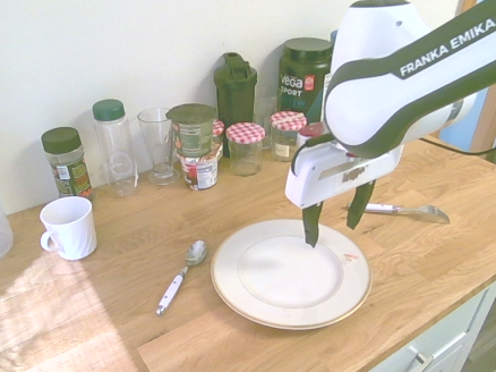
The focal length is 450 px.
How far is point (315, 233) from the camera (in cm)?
67.9
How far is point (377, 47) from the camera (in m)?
0.504
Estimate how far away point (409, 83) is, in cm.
39.3
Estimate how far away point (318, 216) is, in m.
0.660
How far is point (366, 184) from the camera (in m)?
0.684
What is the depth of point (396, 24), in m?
0.488
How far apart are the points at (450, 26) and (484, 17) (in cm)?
2.7
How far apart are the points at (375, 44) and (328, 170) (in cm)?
17.0
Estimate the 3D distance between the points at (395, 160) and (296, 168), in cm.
18.9
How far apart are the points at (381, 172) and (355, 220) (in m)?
0.094
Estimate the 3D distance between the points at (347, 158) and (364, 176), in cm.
6.5
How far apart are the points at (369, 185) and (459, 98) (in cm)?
32.2
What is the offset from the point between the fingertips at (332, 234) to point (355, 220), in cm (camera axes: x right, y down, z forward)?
3.8, -2.2, 0.2
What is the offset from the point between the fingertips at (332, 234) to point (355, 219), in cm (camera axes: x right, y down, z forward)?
3.7, -2.4, 0.2
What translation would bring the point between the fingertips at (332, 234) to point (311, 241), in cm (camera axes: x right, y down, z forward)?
-3.8, 1.0, -3.2
